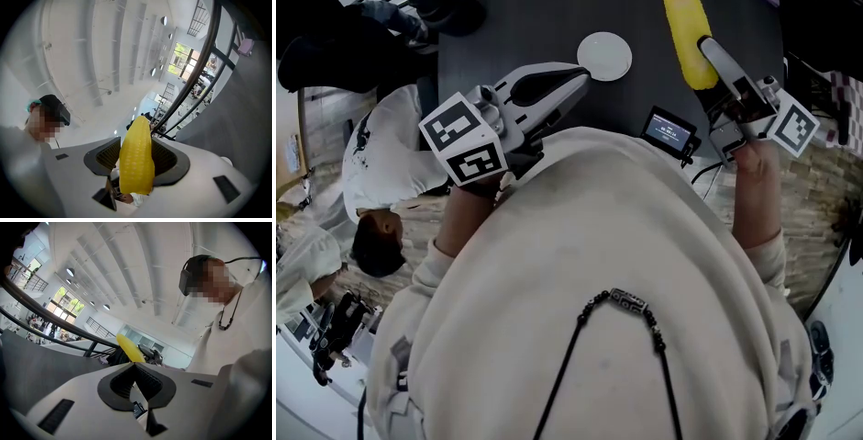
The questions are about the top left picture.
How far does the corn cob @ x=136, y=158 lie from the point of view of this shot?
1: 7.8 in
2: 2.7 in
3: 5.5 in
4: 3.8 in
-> 2
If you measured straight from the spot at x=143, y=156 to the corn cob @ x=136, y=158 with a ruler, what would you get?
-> 0.4 in
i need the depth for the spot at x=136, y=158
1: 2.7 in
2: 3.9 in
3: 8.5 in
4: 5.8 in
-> 1
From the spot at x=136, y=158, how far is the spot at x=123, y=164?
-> 0.8 in
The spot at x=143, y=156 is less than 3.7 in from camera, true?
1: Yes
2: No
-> 1
